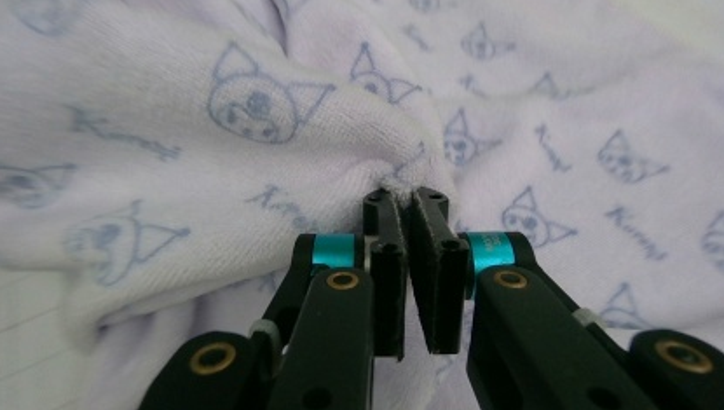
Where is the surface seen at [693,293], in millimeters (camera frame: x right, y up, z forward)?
(123, -33, 139)

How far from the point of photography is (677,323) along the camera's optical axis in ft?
0.441

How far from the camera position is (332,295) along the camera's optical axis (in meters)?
0.066

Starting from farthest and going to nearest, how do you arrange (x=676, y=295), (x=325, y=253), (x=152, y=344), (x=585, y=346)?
(x=676, y=295) > (x=152, y=344) > (x=325, y=253) > (x=585, y=346)

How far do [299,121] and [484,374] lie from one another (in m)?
0.100

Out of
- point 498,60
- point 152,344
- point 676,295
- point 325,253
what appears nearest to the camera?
point 325,253

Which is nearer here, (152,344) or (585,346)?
(585,346)

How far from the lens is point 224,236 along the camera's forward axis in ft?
0.394

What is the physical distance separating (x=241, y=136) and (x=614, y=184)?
0.518ft

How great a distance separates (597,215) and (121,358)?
0.182m

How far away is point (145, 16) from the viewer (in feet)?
0.469

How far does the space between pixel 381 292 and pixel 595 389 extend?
4.2cm

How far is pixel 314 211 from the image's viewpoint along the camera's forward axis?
0.129 metres

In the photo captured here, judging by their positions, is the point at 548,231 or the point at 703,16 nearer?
the point at 548,231

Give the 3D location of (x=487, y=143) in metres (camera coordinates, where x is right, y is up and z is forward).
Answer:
(0.059, 0.029, 0.178)

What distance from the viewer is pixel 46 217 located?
133 mm

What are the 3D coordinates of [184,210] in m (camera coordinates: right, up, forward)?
(-0.061, -0.002, 0.129)

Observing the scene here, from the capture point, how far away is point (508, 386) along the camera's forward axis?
63mm

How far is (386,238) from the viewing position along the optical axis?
0.085m

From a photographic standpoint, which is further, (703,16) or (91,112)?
(703,16)

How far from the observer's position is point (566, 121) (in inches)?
7.21

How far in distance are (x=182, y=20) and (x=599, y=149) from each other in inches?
7.51

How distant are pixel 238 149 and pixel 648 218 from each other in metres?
0.167
